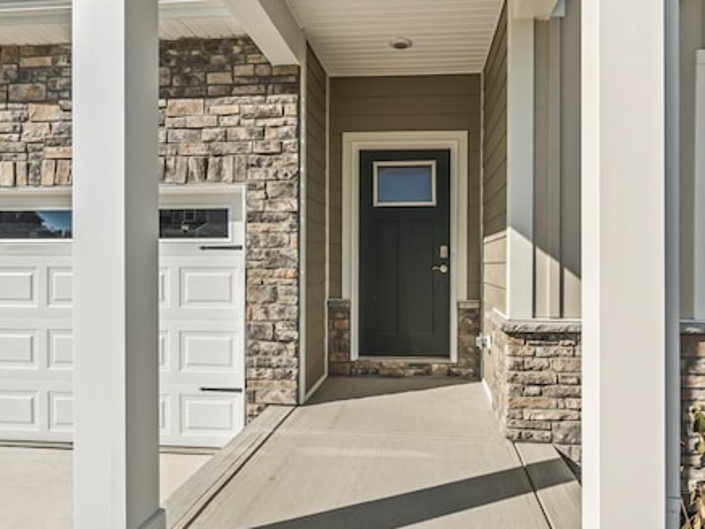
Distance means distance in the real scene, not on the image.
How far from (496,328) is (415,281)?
1519 millimetres

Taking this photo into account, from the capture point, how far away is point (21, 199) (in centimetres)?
458

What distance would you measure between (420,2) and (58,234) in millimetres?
3264

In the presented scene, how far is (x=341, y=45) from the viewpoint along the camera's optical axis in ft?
14.8

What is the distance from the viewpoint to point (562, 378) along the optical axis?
335 centimetres

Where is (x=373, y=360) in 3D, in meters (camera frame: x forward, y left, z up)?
(5.23, -0.20, -0.91)

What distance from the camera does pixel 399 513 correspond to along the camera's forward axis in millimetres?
2518

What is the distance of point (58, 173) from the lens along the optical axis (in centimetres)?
446

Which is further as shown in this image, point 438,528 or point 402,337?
point 402,337

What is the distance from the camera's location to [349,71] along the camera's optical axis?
510 centimetres

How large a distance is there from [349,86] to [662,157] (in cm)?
393

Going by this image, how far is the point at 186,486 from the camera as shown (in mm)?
2826

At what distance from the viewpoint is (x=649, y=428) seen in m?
1.66

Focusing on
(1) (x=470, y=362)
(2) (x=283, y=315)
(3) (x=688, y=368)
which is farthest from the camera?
(1) (x=470, y=362)

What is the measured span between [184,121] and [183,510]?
286cm

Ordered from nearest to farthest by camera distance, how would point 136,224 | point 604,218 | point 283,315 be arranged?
point 604,218, point 136,224, point 283,315

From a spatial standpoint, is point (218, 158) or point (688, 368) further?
point (218, 158)

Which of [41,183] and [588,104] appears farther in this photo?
[41,183]

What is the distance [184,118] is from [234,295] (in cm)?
140

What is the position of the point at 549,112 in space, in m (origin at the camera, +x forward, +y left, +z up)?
(3.39, -1.23, 0.95)

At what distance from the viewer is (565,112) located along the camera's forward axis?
338 cm

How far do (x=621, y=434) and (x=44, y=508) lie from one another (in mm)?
2931

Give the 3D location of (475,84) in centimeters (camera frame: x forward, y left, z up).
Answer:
(507, -114, 167)
